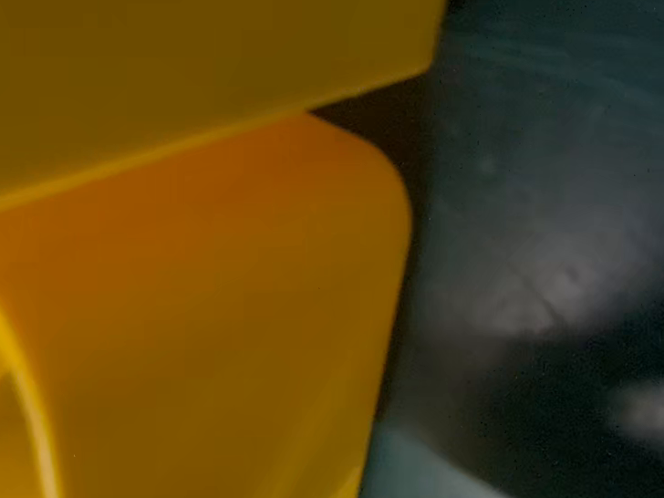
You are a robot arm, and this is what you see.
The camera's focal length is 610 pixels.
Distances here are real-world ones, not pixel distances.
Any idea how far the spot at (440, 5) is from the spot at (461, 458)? 6.4 centimetres
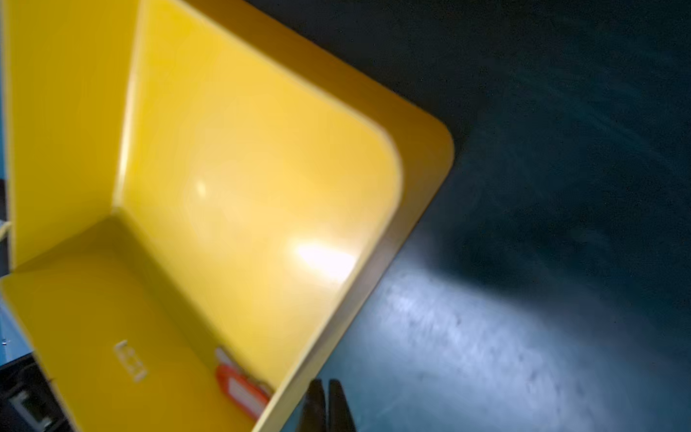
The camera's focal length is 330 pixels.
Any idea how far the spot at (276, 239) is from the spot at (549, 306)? 10.8 centimetres
